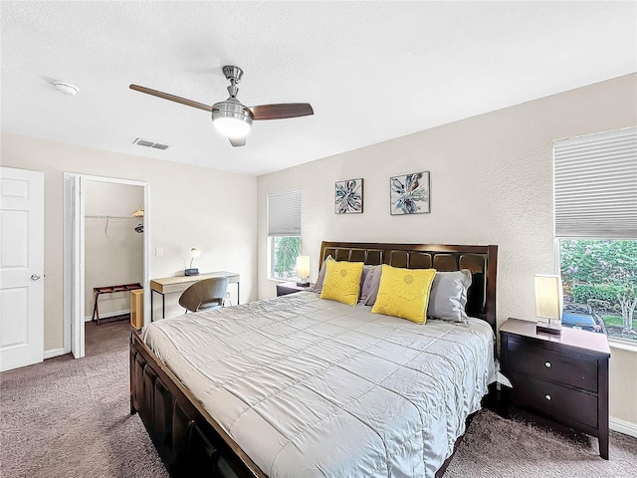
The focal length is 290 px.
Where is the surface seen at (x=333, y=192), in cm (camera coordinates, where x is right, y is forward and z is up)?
(22, 414, 66)

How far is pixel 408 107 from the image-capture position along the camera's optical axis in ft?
8.59

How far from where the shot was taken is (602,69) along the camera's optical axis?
2037mm

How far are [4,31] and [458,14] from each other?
8.29 ft

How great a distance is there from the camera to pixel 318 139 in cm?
347

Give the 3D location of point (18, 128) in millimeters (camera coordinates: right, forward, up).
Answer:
(-3207, 3080, 1175)

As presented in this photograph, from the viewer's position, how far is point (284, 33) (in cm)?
167

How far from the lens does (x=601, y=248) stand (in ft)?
7.52

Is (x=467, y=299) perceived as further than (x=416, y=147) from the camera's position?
No

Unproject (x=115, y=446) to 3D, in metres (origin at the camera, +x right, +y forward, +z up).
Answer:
(-1.39, 1.98, -1.42)

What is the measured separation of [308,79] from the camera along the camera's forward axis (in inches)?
84.6

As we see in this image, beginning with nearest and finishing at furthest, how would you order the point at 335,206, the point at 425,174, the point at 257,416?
the point at 257,416 → the point at 425,174 → the point at 335,206

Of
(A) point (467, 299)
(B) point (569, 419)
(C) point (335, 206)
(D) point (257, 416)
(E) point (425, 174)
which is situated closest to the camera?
(D) point (257, 416)

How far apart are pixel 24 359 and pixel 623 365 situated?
5.64 m

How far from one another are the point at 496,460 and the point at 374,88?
2.74m

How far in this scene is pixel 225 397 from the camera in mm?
1310

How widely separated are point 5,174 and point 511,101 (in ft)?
16.7

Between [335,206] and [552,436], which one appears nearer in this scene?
[552,436]

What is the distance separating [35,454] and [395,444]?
7.90 ft

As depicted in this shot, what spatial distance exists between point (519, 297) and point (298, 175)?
335cm

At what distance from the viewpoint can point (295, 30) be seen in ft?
5.42

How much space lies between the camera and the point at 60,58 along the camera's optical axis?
1.88 m

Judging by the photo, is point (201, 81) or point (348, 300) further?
point (348, 300)
